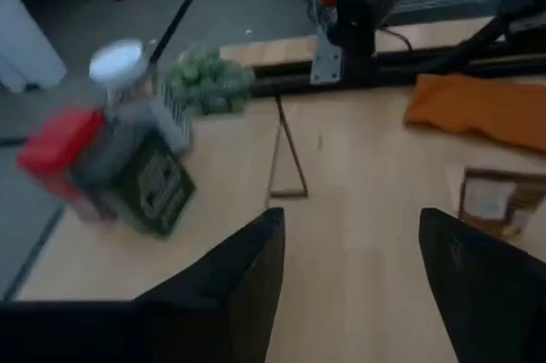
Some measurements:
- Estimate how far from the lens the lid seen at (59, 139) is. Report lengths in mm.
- 279mm.
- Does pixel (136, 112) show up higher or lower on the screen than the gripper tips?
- Higher.
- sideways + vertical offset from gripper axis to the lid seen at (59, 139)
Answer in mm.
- 209mm to the left, then 24mm down.
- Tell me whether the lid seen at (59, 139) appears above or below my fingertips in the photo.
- Above.
